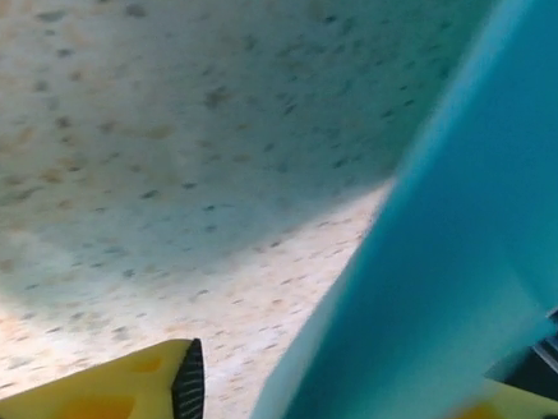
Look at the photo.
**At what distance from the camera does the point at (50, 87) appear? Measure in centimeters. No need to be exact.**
Approx. 7 cm.

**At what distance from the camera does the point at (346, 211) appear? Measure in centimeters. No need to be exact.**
Approx. 14 cm.

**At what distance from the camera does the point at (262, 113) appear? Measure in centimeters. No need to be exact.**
Approx. 10 cm.

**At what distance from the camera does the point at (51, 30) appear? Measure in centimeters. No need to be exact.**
Approx. 6 cm.

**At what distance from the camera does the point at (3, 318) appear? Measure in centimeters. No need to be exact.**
Approx. 10 cm.

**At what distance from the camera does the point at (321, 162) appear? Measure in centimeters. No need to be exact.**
Approx. 12 cm.

